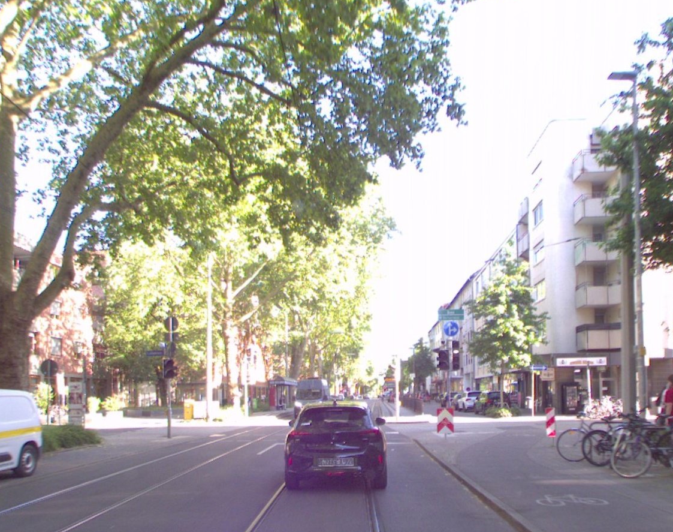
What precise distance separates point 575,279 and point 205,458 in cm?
3051

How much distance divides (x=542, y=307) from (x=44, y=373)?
3211cm

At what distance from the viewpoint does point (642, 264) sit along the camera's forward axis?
53.1ft

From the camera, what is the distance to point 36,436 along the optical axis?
11.8 m

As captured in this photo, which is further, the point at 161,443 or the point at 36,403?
the point at 161,443

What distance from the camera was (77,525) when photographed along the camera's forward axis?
6.65 meters

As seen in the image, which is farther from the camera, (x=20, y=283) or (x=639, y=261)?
(x=20, y=283)

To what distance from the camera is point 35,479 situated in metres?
11.2

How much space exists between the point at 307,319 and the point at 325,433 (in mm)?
55569

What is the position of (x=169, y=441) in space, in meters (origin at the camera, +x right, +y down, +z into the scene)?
(-6.05, 6.24, 20.31)

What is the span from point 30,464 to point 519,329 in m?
28.6

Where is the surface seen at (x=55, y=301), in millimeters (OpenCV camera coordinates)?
(-7744, 1021, 16274)

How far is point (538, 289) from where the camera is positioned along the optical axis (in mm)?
42634

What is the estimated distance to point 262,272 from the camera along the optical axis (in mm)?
21570

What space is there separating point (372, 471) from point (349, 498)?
0.69 m

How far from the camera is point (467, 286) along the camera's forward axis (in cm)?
7594

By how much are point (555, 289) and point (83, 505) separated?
3518cm

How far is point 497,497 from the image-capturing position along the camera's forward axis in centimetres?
756

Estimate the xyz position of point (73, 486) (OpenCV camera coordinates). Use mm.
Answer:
(-4615, 3786, 9660)

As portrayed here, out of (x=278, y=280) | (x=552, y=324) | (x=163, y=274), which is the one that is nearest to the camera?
(x=163, y=274)

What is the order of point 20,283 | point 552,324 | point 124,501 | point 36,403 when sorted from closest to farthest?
point 124,501
point 36,403
point 20,283
point 552,324

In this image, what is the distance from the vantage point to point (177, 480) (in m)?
10.3

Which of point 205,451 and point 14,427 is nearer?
point 14,427
